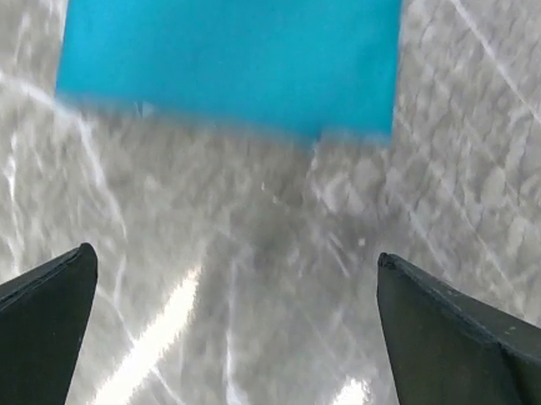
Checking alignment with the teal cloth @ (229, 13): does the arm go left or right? Left.
